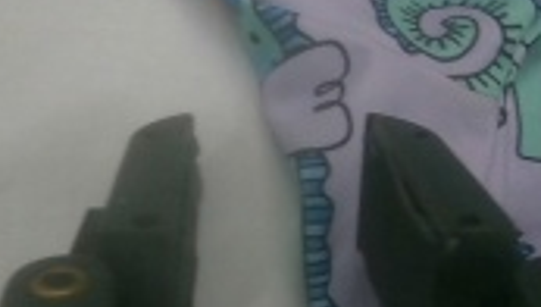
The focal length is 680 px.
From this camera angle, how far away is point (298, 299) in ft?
0.398

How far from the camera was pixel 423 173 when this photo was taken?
3.35 inches

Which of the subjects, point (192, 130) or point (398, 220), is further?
point (192, 130)

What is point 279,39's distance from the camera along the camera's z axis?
0.129m

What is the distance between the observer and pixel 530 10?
0.136 metres

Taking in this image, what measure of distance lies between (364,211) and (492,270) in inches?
0.96

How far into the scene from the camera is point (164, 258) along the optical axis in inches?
2.91

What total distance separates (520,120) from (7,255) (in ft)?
0.349

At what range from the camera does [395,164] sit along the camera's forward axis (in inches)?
3.44

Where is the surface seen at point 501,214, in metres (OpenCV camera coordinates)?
(0.026, 0.007, 0.078)

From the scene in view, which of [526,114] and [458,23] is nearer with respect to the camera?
[458,23]

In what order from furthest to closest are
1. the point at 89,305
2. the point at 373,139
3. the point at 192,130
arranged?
the point at 192,130 > the point at 373,139 > the point at 89,305

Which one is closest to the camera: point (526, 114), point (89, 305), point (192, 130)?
point (89, 305)

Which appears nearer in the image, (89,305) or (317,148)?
(89,305)

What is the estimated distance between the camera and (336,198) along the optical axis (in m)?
0.102

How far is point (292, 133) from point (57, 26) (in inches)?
1.95

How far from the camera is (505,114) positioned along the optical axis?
14.4cm

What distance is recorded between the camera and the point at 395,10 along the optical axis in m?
0.133

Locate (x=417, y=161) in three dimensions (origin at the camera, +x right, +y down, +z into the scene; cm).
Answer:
(1.8, 0.1, 8.7)

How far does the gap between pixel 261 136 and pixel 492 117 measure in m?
0.043

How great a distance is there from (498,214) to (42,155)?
7.7 centimetres

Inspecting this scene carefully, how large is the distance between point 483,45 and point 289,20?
0.035 m

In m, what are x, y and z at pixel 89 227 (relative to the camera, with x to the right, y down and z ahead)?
(-0.021, 0.009, 0.078)
